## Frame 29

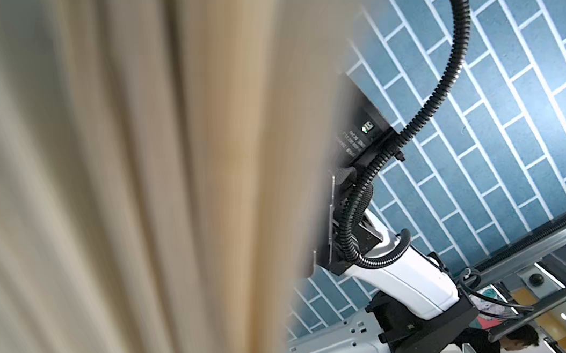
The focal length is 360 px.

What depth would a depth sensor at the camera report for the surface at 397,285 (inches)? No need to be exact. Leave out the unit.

15

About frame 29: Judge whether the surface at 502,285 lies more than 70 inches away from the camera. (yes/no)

No.

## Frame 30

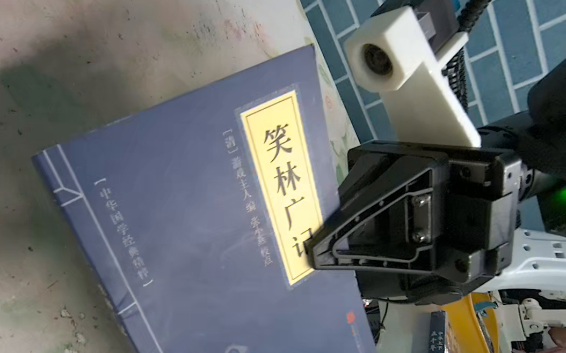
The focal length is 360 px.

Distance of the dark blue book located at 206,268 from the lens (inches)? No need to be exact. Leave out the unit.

6

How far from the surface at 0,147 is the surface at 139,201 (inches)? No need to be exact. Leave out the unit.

4

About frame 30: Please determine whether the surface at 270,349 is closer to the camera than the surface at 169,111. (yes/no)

No.

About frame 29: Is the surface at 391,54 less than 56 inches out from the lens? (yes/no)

Yes.

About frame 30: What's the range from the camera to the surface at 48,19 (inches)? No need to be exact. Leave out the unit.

9

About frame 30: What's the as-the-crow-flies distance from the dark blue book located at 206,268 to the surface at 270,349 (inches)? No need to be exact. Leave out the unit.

2

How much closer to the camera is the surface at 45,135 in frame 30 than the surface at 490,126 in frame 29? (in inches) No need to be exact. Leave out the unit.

21

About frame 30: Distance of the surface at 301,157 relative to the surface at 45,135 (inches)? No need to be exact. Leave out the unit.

6

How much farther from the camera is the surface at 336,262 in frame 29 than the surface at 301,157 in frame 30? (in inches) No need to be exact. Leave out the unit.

5

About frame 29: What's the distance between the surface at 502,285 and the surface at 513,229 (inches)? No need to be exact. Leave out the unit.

4

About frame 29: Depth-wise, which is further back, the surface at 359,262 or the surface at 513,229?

surface at 513,229

